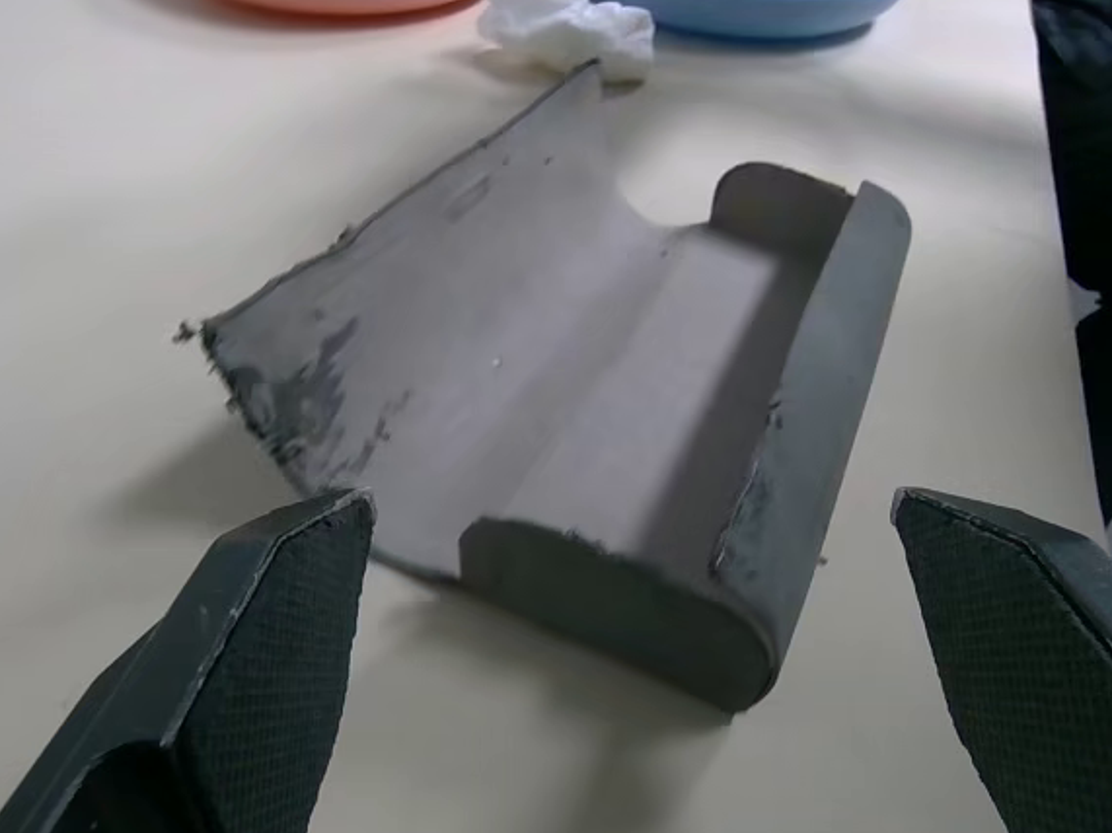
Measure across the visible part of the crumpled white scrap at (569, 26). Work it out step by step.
True size ≈ 7.5 cm
Edge pixels: (483, 12), (652, 40)
Apparent size = √((652 − 483)² + (40 − 12)²) = 171 px
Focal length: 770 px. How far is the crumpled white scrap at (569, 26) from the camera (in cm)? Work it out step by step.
Distance = focal length × true size ÷ apparent size = 770 × 7.5 ÷ 171 = 33.8 cm
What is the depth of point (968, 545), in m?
0.083
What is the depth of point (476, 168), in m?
0.192
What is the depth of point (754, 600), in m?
0.120
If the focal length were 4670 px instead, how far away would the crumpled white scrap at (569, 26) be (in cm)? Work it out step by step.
Distance = focal length × true size ÷ apparent size = 4670 × 7.5 ÷ 171 = 204.8 cm
